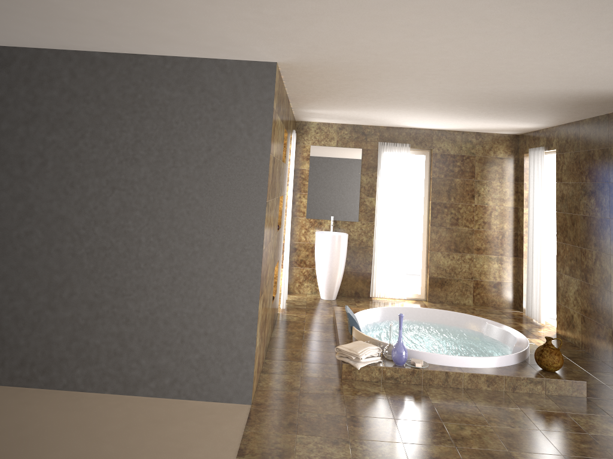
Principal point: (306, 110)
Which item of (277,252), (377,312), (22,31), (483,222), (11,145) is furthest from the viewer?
(483,222)

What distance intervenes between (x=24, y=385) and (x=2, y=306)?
23.0 inches

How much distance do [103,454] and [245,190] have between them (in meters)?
1.79

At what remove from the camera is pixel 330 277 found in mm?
7089

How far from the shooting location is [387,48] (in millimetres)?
3403

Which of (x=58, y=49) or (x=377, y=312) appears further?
(x=377, y=312)

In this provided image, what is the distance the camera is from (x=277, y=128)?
444cm

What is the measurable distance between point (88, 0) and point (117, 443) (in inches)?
101

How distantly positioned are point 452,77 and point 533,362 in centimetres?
271

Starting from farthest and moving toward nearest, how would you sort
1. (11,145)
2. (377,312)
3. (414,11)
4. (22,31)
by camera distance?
(377,312) > (11,145) > (22,31) > (414,11)

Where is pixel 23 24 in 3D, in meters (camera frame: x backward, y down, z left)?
(-3.40, -0.57, 1.86)

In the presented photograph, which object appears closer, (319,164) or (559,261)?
(559,261)

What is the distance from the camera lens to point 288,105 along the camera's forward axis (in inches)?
231

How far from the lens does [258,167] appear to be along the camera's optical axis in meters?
3.91

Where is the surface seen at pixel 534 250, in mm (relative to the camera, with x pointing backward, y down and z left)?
(-6837, 1845, -3010)

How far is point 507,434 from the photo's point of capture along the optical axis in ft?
11.4

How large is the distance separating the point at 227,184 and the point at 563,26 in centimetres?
248

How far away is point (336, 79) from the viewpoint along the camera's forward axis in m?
4.52

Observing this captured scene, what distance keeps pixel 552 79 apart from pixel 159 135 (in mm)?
3060

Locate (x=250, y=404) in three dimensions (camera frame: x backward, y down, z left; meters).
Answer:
(-3.68, 2.09, 0.40)

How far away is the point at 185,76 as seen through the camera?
4.01 meters

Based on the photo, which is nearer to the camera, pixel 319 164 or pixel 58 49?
pixel 58 49

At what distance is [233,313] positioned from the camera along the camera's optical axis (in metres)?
3.76
